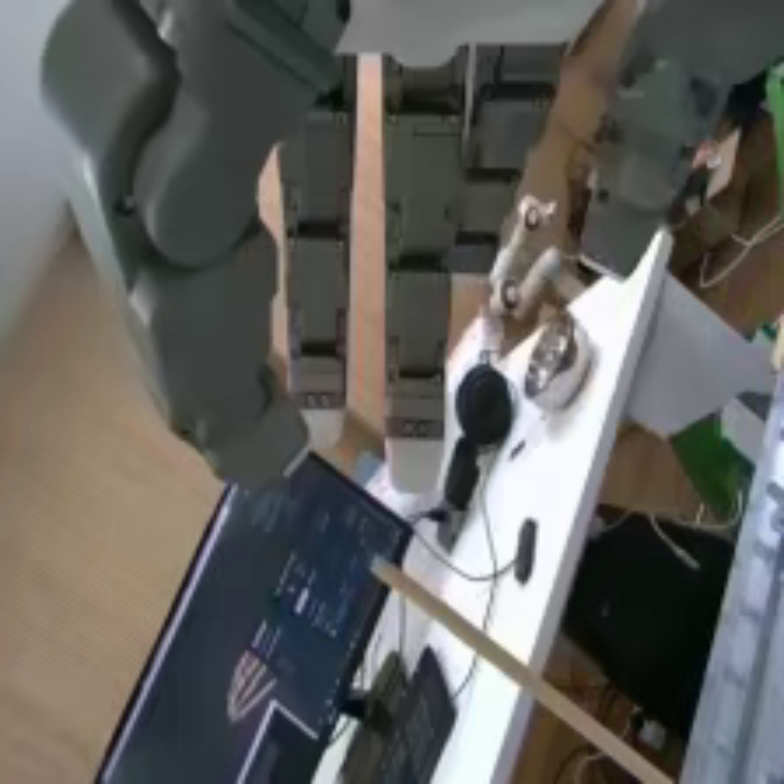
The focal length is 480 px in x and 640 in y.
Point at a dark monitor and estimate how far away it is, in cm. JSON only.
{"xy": [264, 614], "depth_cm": 81.9}
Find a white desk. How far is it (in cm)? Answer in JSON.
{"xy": [568, 456], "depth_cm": 60.7}
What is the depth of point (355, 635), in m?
0.812
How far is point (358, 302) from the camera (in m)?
2.570
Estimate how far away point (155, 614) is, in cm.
231.3
